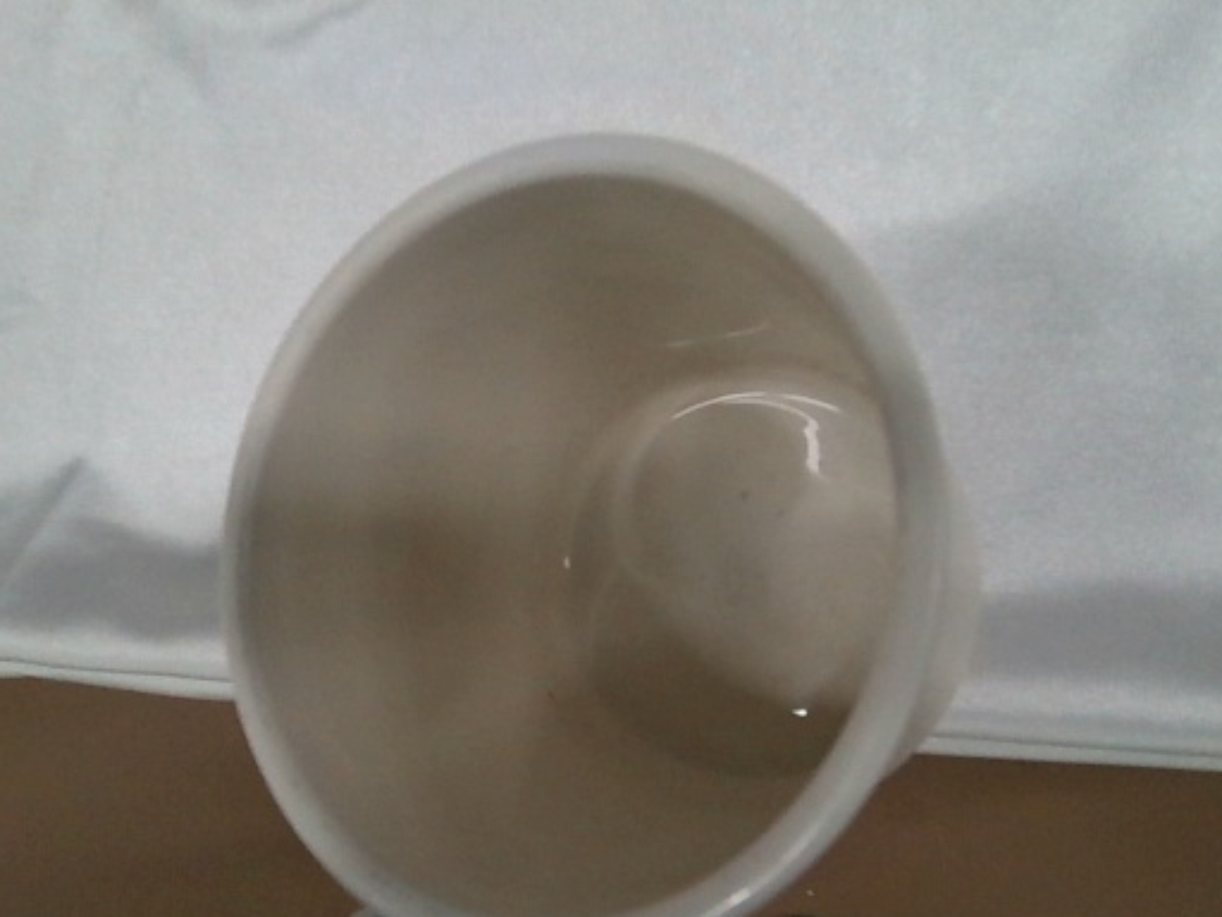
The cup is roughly 92mm across.
